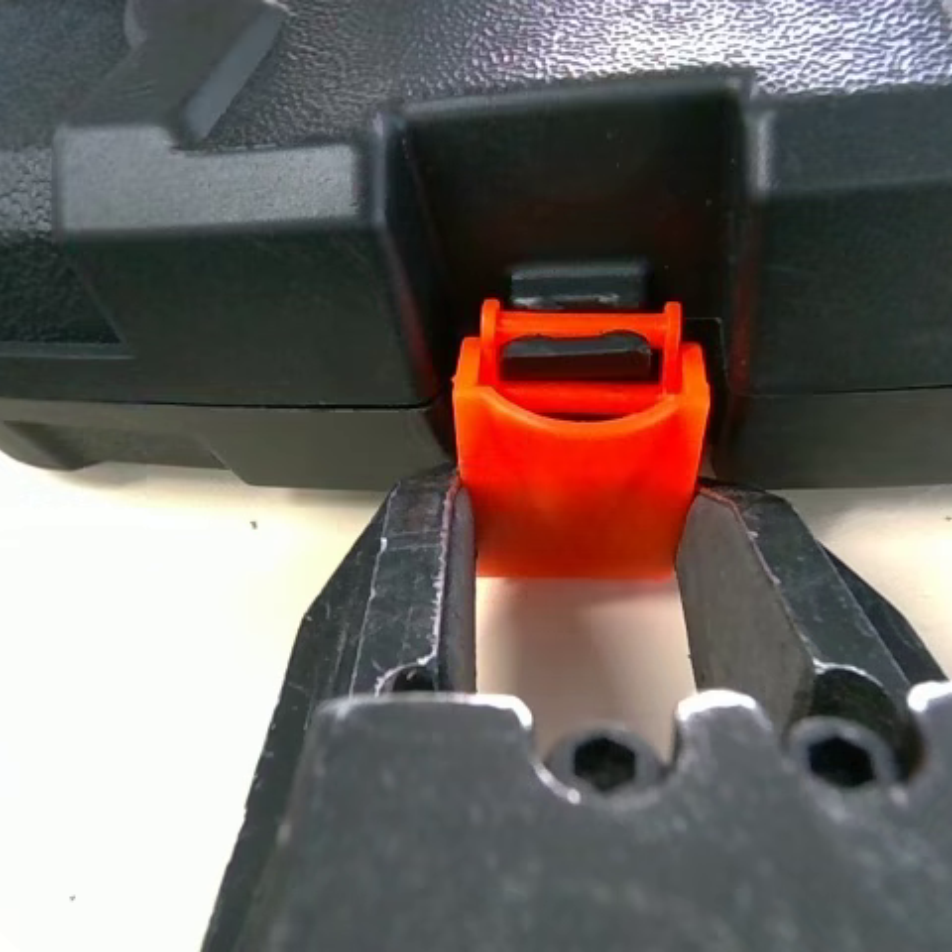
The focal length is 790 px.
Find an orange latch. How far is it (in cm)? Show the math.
Position in the image: (578, 467)
Edges: (456, 439), (702, 441)
Apparent size = sqrt((702 - 456)^2 + (441 - 439)^2) = 246 px
Actual size: about 2.8 cm
Distance from the camera = focal length * actual size / apparent size = 790 * 2.8 / 246 = 9.0 cm
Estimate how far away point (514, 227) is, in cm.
8.6
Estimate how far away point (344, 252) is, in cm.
8.0
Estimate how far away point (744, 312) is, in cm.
8.3
